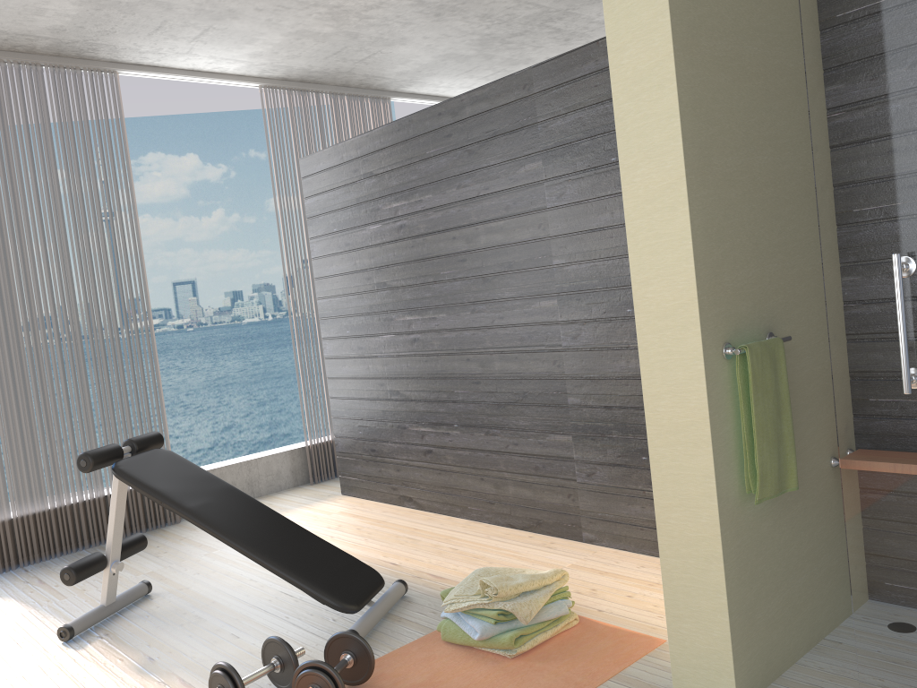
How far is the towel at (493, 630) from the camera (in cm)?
279.4
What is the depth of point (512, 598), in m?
2.721
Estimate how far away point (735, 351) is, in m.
2.166
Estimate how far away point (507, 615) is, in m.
2.772
